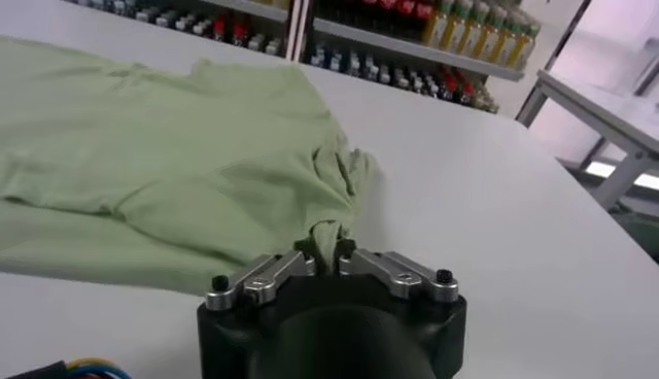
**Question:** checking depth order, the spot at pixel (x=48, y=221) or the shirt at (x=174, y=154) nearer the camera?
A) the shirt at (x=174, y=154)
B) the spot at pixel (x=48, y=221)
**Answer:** B

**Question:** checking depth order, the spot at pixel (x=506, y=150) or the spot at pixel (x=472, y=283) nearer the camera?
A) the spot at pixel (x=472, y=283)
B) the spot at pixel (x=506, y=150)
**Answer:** A

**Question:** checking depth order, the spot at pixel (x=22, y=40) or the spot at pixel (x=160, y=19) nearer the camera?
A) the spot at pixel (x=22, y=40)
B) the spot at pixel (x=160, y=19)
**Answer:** A

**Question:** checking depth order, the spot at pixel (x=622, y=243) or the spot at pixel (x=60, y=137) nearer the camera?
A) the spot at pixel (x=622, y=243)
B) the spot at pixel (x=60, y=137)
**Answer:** B

